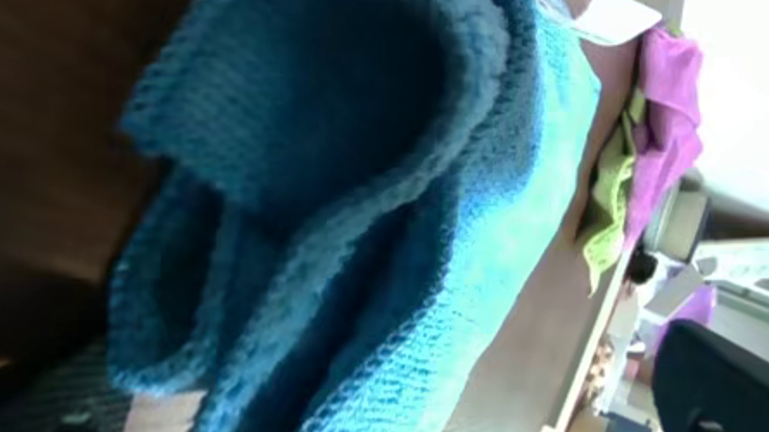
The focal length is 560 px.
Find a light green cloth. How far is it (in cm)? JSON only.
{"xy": [607, 208], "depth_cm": 47.1}
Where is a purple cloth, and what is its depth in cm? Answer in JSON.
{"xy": [667, 140], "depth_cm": 47.8}
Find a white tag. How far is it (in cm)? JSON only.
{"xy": [610, 19], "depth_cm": 13.5}
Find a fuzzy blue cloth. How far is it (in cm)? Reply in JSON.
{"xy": [365, 101], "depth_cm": 8.3}
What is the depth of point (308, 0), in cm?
7.9
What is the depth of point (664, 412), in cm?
9.2
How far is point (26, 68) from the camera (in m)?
0.071
